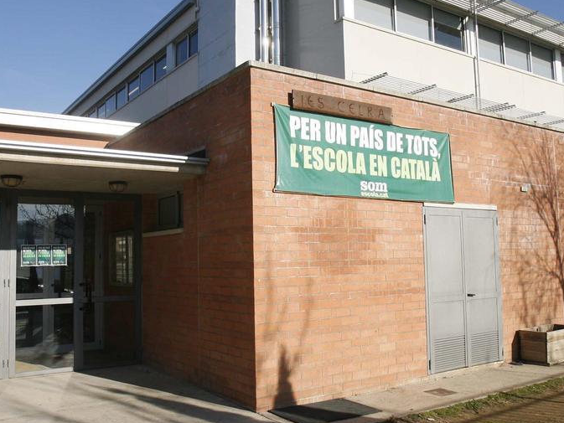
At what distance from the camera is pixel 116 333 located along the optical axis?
9835 millimetres

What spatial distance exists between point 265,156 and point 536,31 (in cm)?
1823

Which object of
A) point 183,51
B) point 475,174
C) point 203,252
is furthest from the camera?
point 183,51

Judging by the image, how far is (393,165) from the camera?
25.8 feet

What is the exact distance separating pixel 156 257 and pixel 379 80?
33.3 ft

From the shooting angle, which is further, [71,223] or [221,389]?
[71,223]

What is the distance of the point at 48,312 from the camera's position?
29.0ft

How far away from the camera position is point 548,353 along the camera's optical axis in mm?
8896

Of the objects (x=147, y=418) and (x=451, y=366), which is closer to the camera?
(x=147, y=418)

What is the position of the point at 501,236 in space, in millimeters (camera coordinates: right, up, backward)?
(3611, -413, -9291)

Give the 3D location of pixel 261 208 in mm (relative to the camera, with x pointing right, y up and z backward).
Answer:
(-246, 39, -6614)

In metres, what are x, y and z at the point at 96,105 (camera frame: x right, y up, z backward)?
(-9.78, 5.62, -29.89)

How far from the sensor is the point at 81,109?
32.5 metres

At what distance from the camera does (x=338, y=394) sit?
22.9 feet

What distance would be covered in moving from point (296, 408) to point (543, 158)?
6.81 metres

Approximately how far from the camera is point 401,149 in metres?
8.01

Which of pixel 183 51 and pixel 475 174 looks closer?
pixel 475 174

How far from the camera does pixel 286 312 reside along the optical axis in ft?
21.8

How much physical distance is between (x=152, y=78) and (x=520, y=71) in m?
14.4

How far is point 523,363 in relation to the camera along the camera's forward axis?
9.15 m

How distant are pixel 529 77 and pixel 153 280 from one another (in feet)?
56.9

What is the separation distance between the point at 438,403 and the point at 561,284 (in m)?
4.84

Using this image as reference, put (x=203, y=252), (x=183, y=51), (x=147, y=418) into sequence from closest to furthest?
(x=147, y=418) → (x=203, y=252) → (x=183, y=51)
